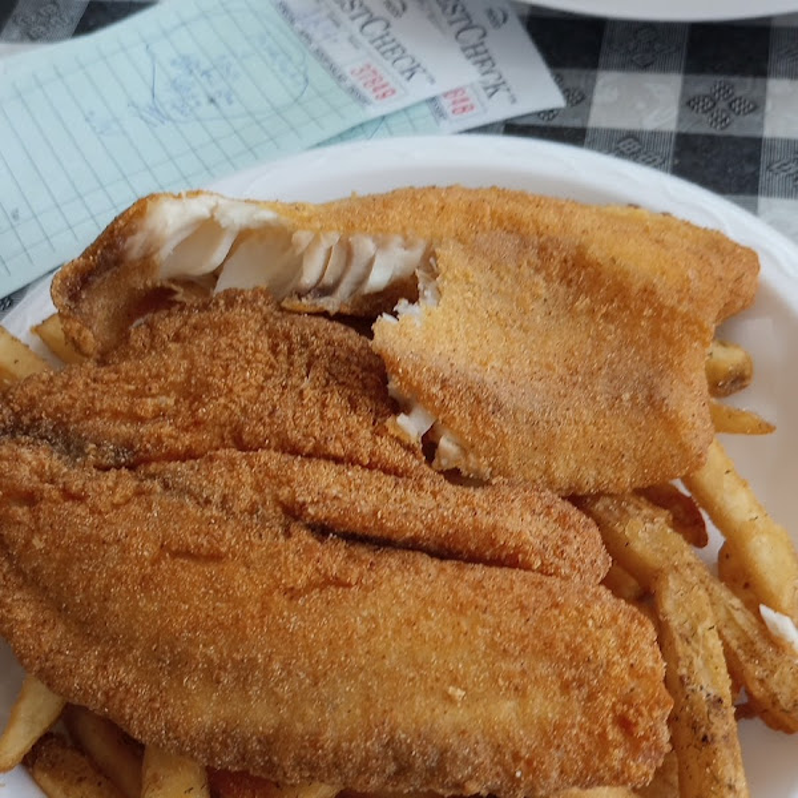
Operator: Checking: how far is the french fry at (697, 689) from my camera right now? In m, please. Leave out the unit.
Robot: 0.383
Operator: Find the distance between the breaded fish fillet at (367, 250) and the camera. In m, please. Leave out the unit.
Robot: 0.426
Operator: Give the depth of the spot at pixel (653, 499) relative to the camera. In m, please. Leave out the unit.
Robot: 0.426
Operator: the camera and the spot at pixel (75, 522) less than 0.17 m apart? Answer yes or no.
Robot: no
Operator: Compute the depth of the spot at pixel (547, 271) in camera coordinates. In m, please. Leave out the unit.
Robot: 0.426
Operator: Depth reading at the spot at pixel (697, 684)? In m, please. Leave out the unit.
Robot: 0.384
